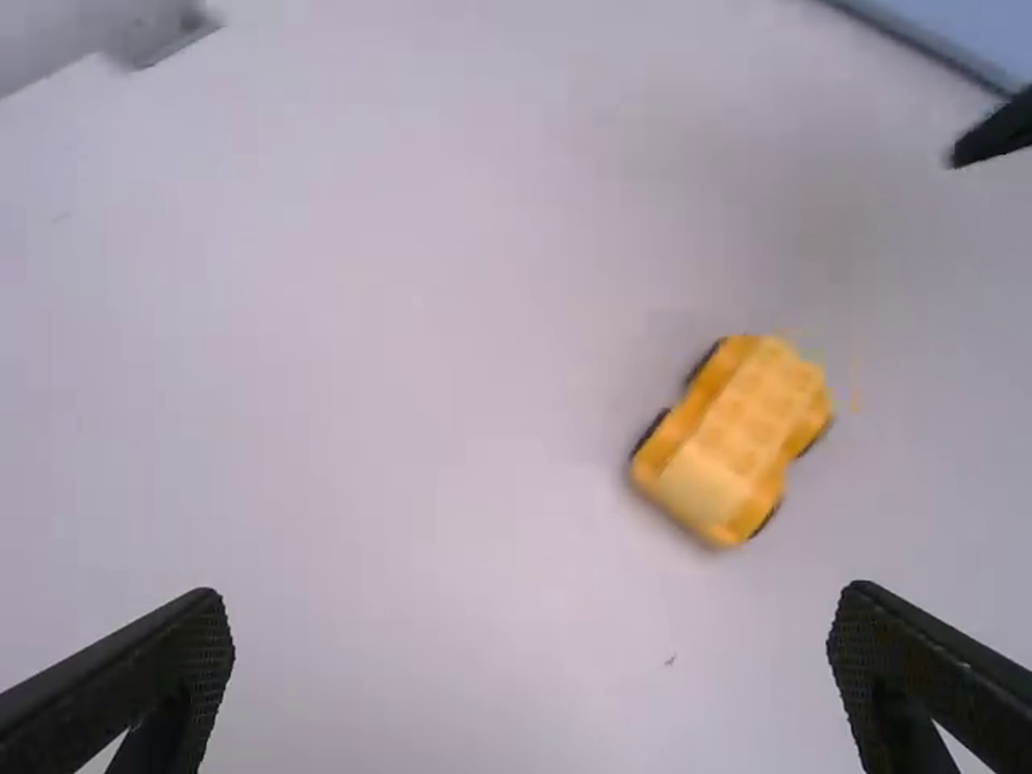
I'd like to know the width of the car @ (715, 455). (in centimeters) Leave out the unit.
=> 5
